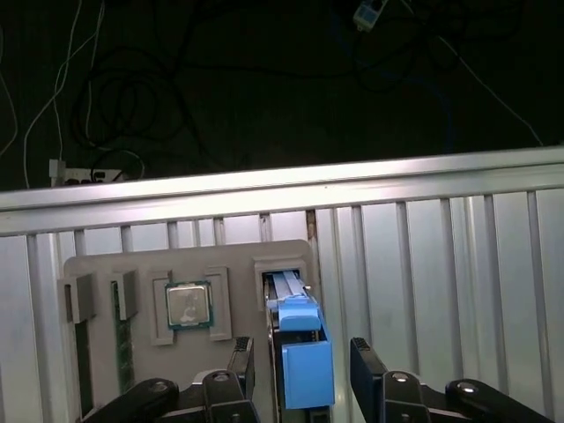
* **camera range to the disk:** 5.6 inches.
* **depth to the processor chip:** 11.0 inches.
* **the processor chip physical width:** 1.4 inches.
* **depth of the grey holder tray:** 11.3 inches.
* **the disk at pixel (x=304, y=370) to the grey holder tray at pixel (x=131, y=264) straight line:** 7.8 inches.
